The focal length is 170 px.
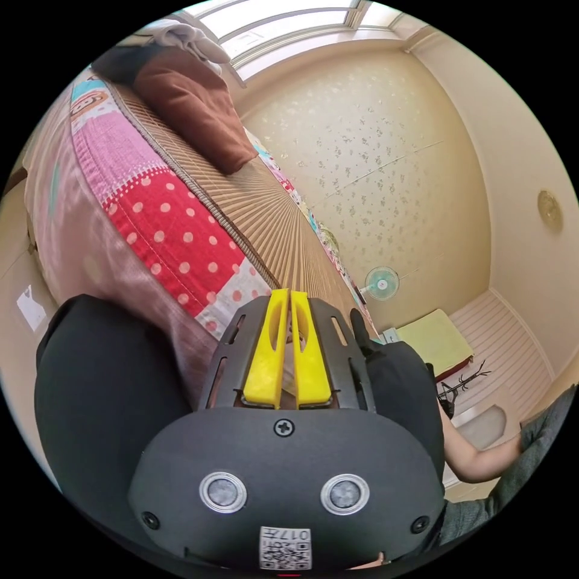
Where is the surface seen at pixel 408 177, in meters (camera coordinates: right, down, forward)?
(1.147, -1.160, 1.192)

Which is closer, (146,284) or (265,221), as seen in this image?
(146,284)

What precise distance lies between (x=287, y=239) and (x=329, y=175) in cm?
145.4

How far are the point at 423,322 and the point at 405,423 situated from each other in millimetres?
2542

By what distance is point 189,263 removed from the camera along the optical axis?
0.382 feet

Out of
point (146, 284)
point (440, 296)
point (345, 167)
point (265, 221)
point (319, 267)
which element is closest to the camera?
point (146, 284)

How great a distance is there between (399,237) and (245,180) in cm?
182.5

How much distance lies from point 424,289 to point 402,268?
0.54 meters

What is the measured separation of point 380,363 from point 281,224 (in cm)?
37.1

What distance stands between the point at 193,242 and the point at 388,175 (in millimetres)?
1863

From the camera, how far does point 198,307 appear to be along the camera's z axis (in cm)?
12.3

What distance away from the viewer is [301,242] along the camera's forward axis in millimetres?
449

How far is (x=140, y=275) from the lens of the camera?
0.10m

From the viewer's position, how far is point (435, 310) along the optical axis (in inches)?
80.11

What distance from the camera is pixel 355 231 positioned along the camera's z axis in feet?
5.24

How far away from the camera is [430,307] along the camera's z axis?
2014 mm

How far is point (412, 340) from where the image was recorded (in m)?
1.98

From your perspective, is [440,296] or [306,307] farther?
[440,296]

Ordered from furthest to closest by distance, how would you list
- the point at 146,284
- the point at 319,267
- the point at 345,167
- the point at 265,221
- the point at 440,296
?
the point at 440,296
the point at 345,167
the point at 319,267
the point at 265,221
the point at 146,284

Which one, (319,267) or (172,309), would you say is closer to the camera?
(172,309)

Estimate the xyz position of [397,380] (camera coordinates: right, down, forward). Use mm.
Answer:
(206, 164, 269)

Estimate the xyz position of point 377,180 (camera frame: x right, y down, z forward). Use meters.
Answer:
(0.819, -1.090, 1.284)

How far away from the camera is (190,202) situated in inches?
4.78
